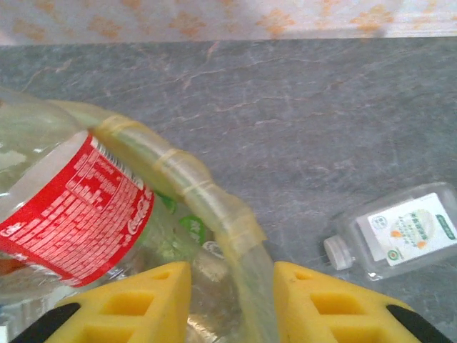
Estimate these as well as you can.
Question: Assuming the bottle located at x=402, y=232 does not move, does the gripper need to slide leftward to line up with it?
Answer: no

Question: Tell me which way the green label located at x=446, y=228 should move sideways to be centred in the frame.
Answer: left

Question: Advancing 40 centimeters: do the gripper fingertips pass the green label located at x=446, y=228?
Answer: yes

